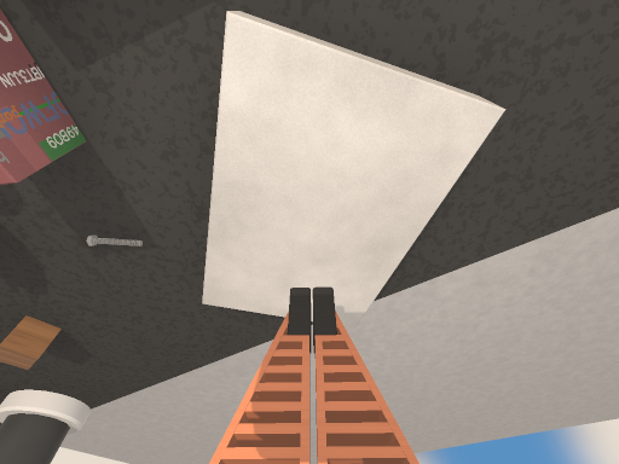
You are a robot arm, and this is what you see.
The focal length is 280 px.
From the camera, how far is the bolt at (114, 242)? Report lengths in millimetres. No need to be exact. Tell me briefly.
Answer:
It's about 178 mm away.
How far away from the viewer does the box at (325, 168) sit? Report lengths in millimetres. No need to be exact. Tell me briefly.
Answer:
The camera is 126 mm from the box at (325, 168).
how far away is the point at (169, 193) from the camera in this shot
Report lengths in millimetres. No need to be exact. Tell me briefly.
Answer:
The camera is 162 mm from the point at (169, 193).
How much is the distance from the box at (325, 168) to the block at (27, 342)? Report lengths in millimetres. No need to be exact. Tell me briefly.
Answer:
They're about 281 mm apart.
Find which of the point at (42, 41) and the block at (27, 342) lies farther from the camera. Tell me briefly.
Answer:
It's the block at (27, 342).
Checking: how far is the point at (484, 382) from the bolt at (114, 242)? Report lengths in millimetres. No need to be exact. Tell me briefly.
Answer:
My estimate is 2884 mm.
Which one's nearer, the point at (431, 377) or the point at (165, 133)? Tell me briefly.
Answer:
I'd say the point at (165, 133).
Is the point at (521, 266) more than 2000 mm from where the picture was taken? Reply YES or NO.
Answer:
NO
